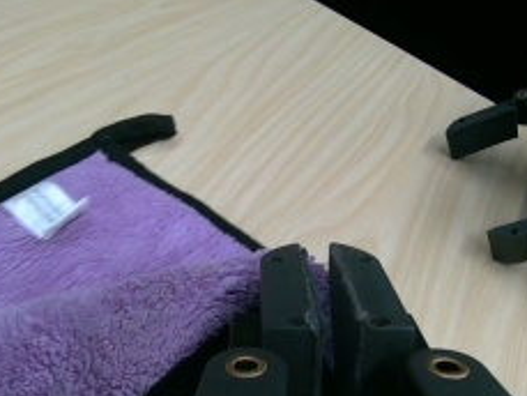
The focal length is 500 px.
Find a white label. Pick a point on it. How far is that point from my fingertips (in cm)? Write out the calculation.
Where the fingertips would meet: pixel (314, 286), depth ≈ 11.4 cm
White label: pixel (47, 208), depth ≈ 18.6 cm
Forward = object depth − fingertip depth = 18.6 − 11.4 = 7.2 cm
Right of the fingertips ≈ -9.3 cm
Down from the fingertips ≈ -2.4 cm
Distance = √(forward² + right² + down²) = √(7.2² + (-9.3)² + (-2.4)²) = 12.0 cm
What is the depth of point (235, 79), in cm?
29.1
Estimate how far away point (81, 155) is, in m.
0.21
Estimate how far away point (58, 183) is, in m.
0.20
